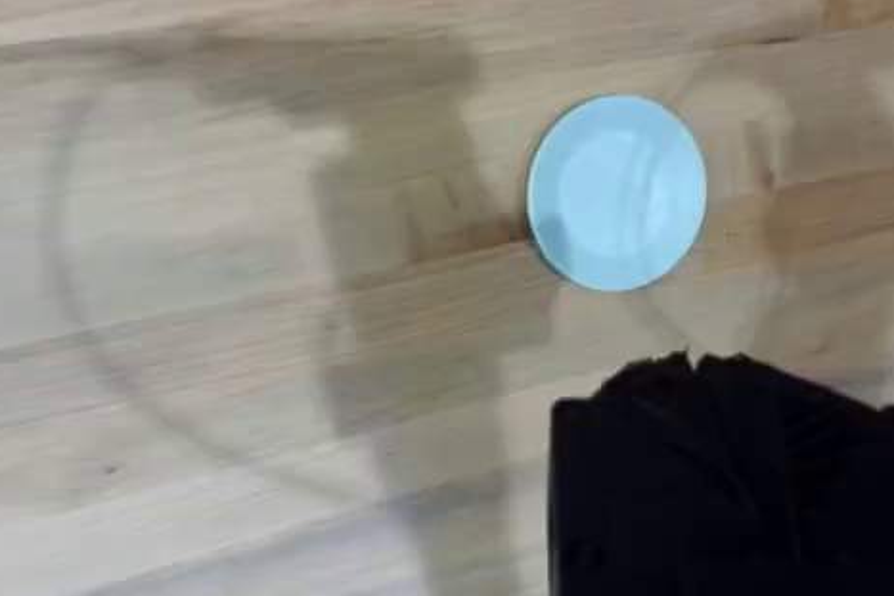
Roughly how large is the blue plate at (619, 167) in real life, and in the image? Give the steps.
Physical size ≈ 11.4 cm
Edges: (617, 96), (617, 290)
Size in pixels = 290 − 96 = 194 px
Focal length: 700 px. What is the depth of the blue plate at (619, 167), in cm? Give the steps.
Distance from the camera = focal length × physical size ÷ size in pixels = 700 × 11.4 ÷ 194 = 41.1 cm
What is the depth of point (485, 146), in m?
0.394
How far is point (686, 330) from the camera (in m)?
0.457
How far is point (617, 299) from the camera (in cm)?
43.8
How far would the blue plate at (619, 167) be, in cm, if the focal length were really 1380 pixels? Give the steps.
Distance from the camera = focal length × physical size ÷ size in pixels = 1380 × 11.4 ÷ 194 = 81.1 cm
